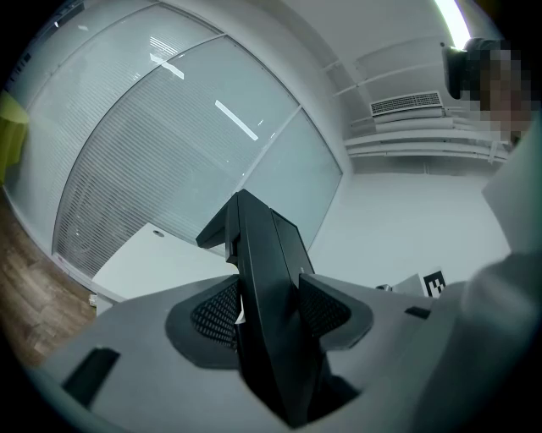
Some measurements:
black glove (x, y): not in this picture
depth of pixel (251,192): 0.99 metres
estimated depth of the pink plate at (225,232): no pink plate in view
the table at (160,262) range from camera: 0.41 metres
